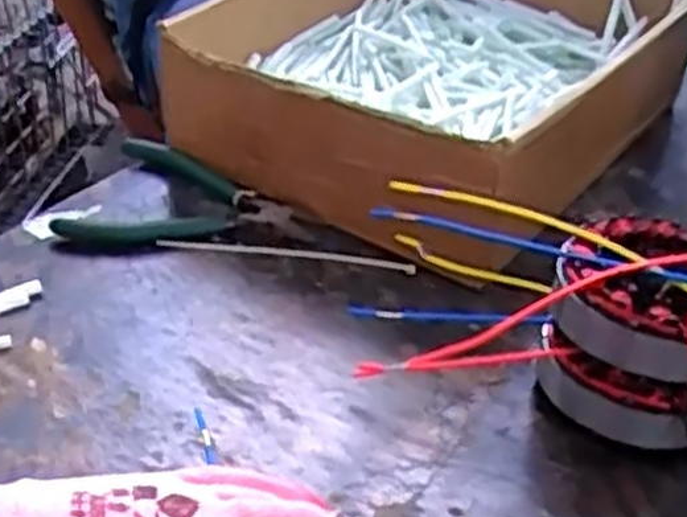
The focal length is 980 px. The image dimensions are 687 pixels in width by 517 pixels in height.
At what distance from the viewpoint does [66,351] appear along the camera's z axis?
486 millimetres

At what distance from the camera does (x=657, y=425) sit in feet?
1.440

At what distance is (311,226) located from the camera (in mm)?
578

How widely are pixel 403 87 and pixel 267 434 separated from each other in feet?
0.924

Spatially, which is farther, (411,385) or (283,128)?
(283,128)

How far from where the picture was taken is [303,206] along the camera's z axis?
58.9cm

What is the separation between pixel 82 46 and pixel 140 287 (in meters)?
0.981

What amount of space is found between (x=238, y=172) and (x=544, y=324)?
0.231 meters

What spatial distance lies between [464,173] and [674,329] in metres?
0.145

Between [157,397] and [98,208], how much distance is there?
176 mm

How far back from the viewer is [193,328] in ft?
1.656

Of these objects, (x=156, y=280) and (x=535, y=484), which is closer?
(x=535, y=484)

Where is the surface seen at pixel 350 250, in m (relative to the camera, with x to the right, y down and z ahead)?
(0.004, -0.005, 0.564)

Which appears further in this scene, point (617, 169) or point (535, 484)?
point (617, 169)

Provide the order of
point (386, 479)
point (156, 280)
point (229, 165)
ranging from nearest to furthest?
point (386, 479)
point (156, 280)
point (229, 165)

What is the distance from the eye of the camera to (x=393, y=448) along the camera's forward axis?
17.62 inches

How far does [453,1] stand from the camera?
0.792 metres

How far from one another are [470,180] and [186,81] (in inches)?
7.45

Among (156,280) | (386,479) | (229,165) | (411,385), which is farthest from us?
(229,165)

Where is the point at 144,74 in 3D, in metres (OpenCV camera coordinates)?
(-0.226, -0.209, 1.105)

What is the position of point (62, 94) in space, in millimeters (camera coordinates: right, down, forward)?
(-437, -255, 1506)

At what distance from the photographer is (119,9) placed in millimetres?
1122

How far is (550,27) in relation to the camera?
0.751 metres
